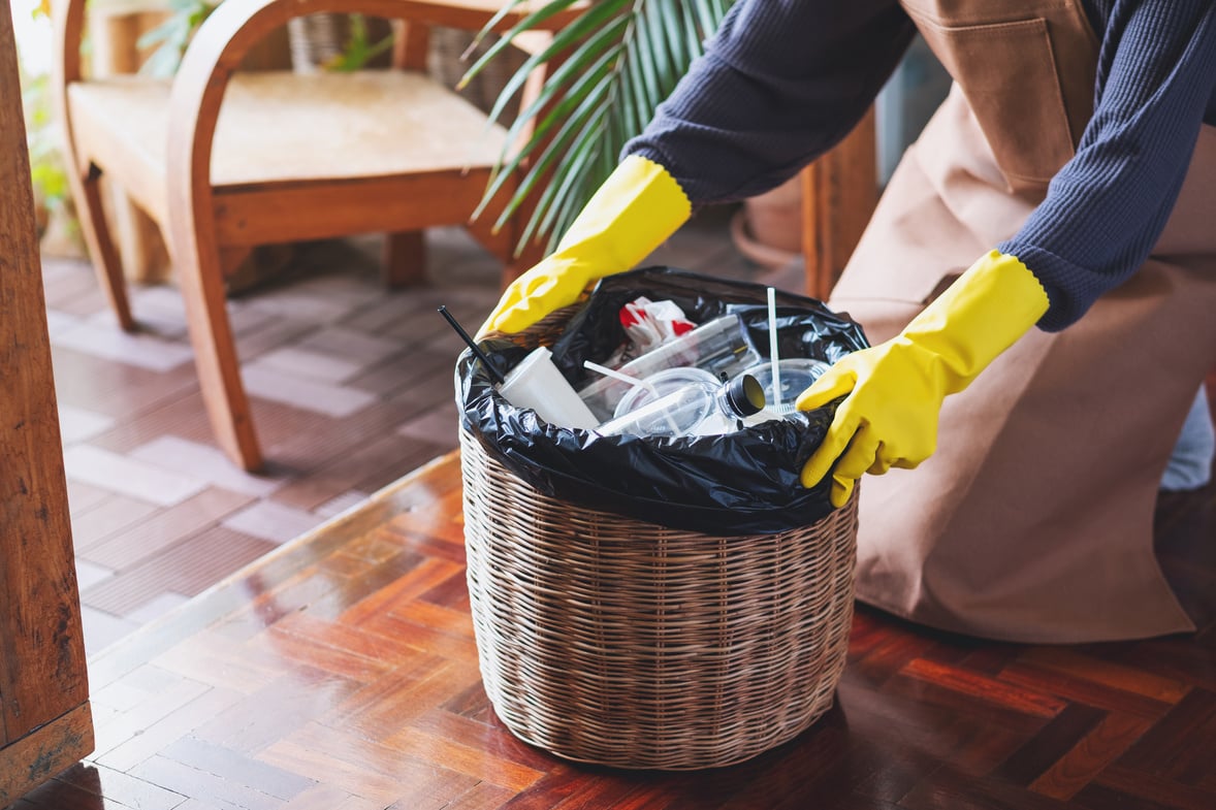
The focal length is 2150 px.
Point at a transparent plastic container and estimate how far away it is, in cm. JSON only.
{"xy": [680, 352], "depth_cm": 193.7}
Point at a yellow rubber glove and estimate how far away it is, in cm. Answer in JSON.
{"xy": [920, 373], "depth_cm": 174.6}
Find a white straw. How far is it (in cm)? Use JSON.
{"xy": [773, 347], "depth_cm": 186.9}
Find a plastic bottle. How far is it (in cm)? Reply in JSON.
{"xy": [692, 410], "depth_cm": 185.0}
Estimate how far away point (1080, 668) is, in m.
2.078
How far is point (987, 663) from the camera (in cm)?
208.7
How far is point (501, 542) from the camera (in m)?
1.843
